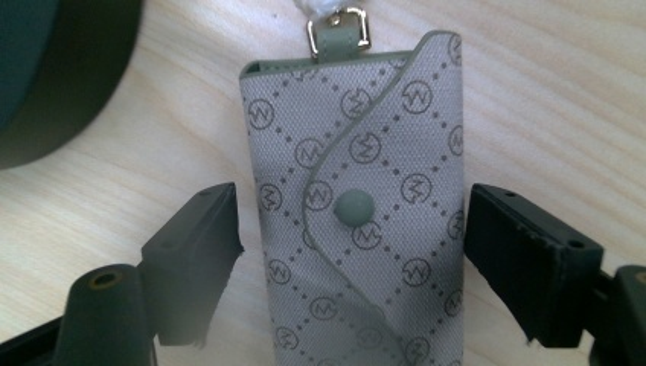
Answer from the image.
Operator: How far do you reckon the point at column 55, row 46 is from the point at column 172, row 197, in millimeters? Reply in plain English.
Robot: The estimated distance from the point at column 172, row 197 to the point at column 55, row 46 is 56 millimetres.
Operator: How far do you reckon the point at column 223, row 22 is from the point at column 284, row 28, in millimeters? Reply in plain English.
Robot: The estimated distance from the point at column 284, row 28 to the point at column 223, row 22 is 20 millimetres.
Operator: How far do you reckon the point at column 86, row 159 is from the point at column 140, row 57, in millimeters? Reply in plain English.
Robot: The estimated distance from the point at column 140, row 57 to the point at column 86, row 159 is 43 millimetres.
